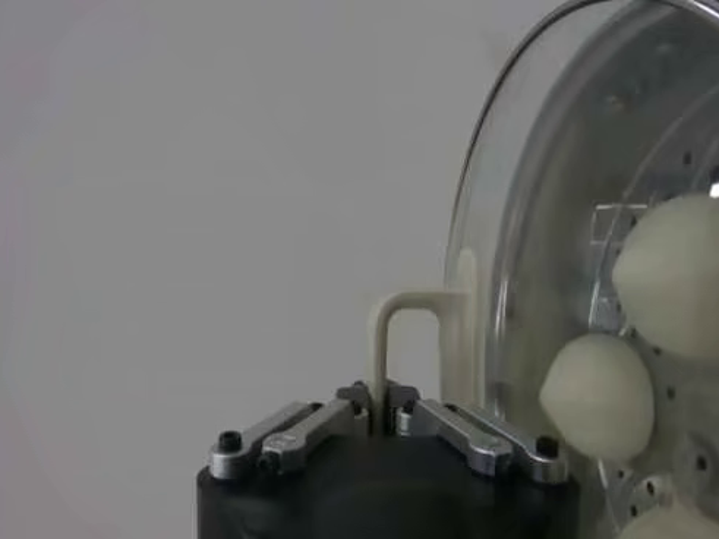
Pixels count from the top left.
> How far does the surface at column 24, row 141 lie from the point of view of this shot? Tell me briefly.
52.7 centimeters.
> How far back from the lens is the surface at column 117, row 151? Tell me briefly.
Maybe 53.1 centimeters.
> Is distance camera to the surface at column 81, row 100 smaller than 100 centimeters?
yes
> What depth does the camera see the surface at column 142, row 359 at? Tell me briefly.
It's roughly 53.5 centimeters from the lens.
